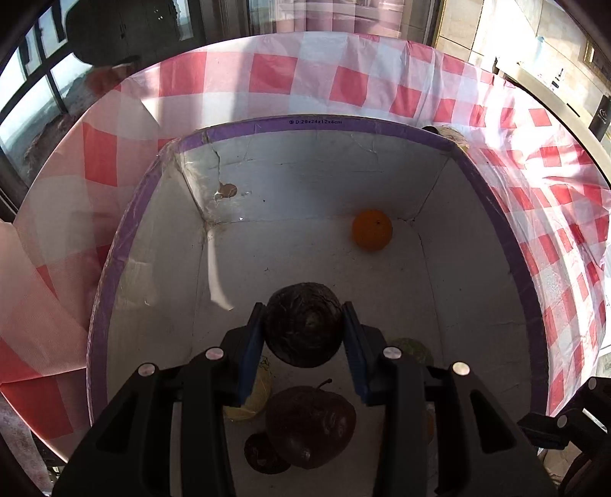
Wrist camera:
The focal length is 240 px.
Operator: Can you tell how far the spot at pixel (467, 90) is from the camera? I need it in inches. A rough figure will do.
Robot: 12 in
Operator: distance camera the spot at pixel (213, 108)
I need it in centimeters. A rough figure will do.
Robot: 24 cm
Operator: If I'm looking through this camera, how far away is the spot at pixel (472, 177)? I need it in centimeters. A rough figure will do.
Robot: 14 cm
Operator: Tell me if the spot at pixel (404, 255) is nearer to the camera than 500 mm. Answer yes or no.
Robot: Yes
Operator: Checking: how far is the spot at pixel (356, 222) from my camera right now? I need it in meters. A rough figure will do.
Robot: 0.22 m
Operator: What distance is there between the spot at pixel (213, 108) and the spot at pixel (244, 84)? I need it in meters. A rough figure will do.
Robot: 0.05 m
